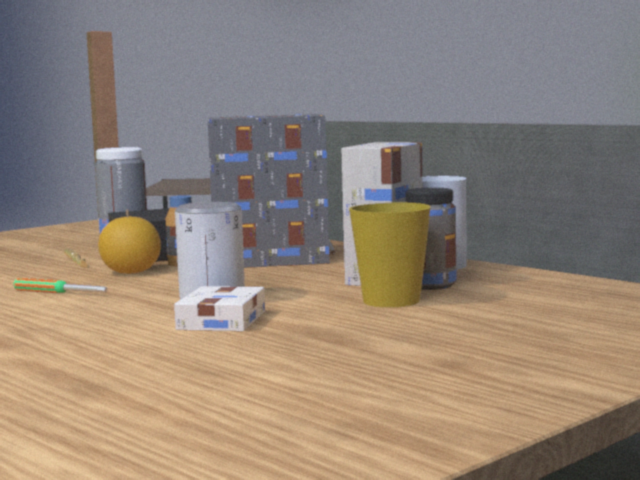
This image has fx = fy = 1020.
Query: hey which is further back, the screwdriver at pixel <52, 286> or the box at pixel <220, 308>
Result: screwdriver
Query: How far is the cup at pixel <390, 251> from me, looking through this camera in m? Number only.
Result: 1.08
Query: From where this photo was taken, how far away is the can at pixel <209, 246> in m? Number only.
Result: 1.11
